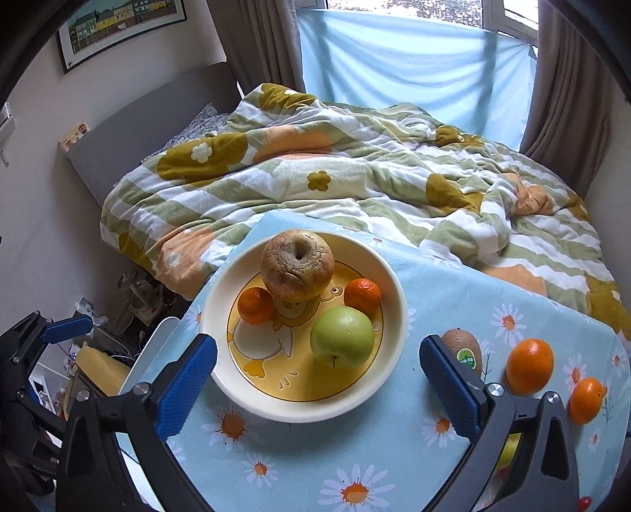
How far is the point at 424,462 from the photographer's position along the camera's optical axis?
14.9 centimetres

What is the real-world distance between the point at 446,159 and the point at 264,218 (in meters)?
0.739

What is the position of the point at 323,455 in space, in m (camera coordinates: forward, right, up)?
(0.169, 0.007, -0.166)

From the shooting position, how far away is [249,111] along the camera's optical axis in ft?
2.716

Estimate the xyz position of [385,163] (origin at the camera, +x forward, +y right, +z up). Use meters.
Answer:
(0.655, 0.210, 0.317)

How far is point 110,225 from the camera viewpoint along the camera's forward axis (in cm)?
67.2

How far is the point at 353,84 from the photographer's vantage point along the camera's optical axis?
1.090 m

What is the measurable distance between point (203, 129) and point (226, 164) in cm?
47.9

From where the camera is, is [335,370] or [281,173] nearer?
[335,370]

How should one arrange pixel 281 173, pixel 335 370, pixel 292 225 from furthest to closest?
pixel 281 173
pixel 292 225
pixel 335 370

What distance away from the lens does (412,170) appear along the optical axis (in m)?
0.603

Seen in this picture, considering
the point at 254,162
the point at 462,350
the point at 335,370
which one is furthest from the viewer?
the point at 254,162

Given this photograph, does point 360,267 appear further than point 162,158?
No

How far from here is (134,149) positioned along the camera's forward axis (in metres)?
0.773

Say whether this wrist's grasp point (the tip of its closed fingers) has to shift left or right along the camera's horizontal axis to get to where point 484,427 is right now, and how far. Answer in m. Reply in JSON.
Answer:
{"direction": "right", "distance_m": 0.049}

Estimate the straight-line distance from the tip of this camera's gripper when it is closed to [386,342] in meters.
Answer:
0.107

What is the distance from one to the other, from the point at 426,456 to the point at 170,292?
1.084 metres

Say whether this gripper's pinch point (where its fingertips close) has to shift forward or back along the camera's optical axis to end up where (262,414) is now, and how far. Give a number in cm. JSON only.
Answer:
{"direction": "forward", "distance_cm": 3.7}

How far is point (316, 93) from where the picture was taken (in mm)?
1231

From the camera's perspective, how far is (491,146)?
72.4cm

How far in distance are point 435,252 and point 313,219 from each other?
0.780 ft

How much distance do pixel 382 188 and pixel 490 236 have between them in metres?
0.316

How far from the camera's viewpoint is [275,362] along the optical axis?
0.220m

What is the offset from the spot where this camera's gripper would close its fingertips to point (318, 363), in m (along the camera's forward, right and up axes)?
(0.086, 0.001, -0.052)

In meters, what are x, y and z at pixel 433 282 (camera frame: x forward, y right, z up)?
(0.256, 0.136, -0.015)

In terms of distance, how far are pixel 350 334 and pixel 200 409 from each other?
0.177m

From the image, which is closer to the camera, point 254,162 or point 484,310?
point 484,310
